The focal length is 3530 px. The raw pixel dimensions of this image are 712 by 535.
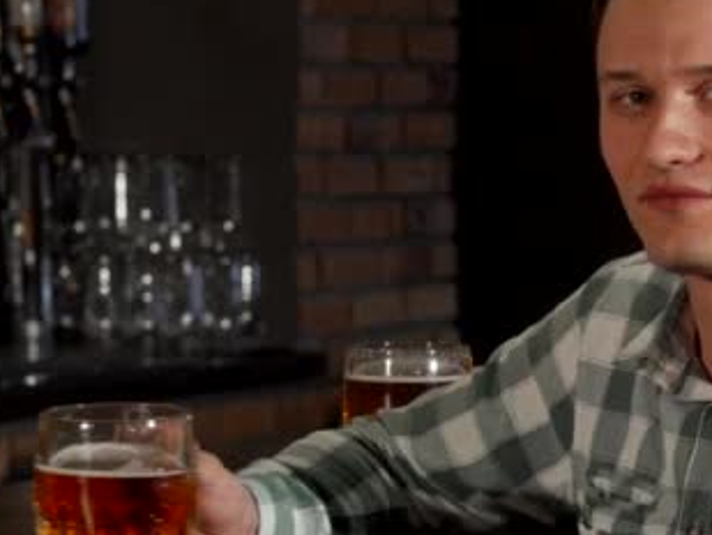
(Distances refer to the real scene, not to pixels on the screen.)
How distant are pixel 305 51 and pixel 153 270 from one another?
0.54m

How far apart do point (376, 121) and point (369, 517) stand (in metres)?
3.67

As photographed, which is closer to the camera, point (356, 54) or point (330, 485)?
point (330, 485)

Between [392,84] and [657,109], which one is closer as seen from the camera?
[657,109]

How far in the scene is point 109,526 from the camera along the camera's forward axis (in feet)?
7.90

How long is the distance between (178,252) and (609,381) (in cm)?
325

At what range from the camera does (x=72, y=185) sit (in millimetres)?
6030

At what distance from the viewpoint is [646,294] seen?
2.83 metres

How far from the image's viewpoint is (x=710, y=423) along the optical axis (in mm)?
2596

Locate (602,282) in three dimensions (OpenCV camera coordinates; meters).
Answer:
(0.20, 0.01, 2.92)

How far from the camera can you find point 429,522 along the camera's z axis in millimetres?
2919

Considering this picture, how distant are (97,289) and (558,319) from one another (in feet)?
10.3

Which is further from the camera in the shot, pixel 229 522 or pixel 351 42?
pixel 351 42

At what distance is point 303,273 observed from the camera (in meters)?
6.35

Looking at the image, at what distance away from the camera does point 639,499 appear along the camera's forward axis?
2.68 metres

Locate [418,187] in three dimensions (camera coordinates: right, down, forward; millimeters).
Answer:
(117, -149, 6617)

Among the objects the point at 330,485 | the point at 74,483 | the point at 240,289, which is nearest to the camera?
the point at 74,483

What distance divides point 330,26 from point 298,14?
107 mm

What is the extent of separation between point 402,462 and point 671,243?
518mm

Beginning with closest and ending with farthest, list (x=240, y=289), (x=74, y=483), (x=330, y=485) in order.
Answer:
(x=74, y=483)
(x=330, y=485)
(x=240, y=289)

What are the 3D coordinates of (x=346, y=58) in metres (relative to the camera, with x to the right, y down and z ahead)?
(-0.02, -0.38, 6.38)

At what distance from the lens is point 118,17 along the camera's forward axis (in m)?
6.40

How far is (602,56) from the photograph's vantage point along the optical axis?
8.36 feet
